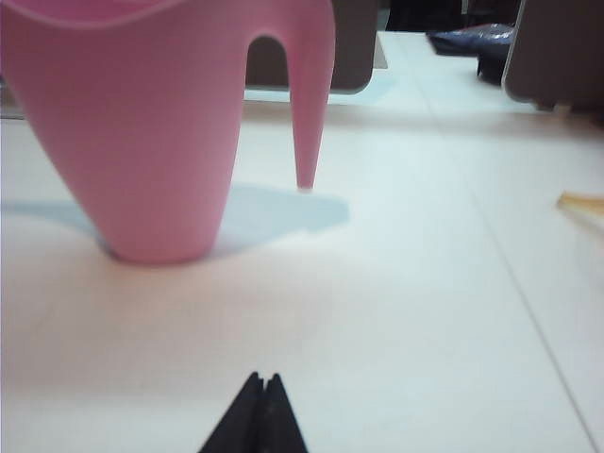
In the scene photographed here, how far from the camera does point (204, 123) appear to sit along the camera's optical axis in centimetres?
27.3

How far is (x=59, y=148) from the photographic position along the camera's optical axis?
0.884 ft

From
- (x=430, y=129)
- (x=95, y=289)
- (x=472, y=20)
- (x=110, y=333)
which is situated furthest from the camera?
(x=472, y=20)

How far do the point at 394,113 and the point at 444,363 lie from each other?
1.579 feet

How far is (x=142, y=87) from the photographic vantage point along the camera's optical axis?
9.59 inches

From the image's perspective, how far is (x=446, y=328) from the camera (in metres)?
0.294

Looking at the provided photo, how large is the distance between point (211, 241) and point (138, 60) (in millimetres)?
160

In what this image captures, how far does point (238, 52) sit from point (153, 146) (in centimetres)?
7.8

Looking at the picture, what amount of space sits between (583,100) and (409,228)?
0.455 meters

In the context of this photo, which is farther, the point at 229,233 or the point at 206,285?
the point at 229,233

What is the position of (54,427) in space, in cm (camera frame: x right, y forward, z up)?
(-13.3, 22.6, -10.7)

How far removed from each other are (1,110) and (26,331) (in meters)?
0.506

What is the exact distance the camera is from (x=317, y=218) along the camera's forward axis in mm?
409

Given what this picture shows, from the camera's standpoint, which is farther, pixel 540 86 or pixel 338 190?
pixel 540 86

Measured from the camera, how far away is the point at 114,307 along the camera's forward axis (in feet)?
0.994

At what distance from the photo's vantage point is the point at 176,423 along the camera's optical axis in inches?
9.07

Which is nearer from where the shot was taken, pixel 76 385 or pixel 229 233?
pixel 76 385

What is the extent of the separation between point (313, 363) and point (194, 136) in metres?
0.162

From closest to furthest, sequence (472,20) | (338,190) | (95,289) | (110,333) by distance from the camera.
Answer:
(110,333), (95,289), (338,190), (472,20)

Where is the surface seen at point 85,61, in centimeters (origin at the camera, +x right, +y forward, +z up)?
(-11.8, 23.0, 8.7)

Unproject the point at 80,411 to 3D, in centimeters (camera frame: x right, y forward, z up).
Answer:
(-12.3, 23.4, -10.2)

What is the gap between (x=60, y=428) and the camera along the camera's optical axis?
0.226 meters

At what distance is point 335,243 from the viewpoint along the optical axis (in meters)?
0.374
